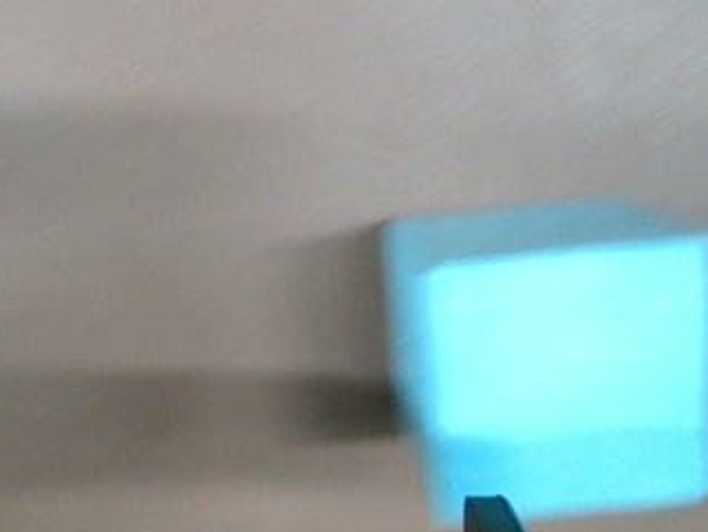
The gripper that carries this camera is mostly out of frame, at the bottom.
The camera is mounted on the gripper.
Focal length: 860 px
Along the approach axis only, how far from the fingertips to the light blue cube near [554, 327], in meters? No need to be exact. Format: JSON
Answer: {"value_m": 0.02}
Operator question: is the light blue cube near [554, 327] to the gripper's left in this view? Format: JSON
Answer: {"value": false}
